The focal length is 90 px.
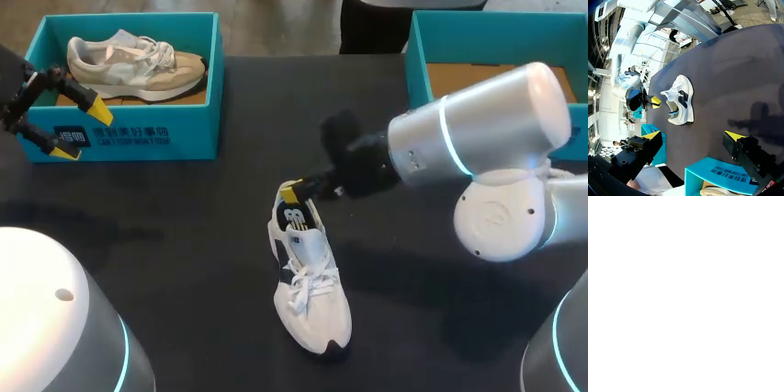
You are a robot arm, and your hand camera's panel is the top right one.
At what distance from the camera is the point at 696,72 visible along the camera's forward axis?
0.475 m

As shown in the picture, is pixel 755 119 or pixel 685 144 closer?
pixel 755 119

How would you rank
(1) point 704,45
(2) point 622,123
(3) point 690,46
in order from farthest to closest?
(2) point 622,123 → (3) point 690,46 → (1) point 704,45

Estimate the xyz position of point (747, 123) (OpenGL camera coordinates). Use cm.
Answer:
(21.4, -9.0, -24.0)

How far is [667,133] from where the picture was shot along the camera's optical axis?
0.629 meters

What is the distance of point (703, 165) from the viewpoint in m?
0.260

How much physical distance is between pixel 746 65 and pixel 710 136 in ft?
1.121

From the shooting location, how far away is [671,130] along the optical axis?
0.593 m

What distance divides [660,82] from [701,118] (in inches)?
25.14

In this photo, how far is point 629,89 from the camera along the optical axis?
38.6cm

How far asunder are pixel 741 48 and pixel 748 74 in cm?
13.1

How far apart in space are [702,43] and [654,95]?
75.6 centimetres

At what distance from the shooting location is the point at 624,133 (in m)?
5.234

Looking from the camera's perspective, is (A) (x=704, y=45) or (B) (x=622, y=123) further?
(B) (x=622, y=123)

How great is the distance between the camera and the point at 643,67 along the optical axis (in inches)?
172.39

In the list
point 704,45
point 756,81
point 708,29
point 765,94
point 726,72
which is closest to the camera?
point 765,94

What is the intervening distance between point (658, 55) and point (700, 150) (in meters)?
3.844

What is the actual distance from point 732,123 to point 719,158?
173mm

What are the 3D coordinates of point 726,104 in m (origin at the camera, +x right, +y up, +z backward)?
(0.161, -0.025, -0.317)

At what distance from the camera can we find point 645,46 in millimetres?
3041

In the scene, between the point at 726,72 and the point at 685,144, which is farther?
the point at 685,144

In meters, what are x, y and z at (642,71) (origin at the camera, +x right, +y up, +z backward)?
(-2.417, 1.455, -4.134)

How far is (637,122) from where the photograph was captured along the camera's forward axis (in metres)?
5.234
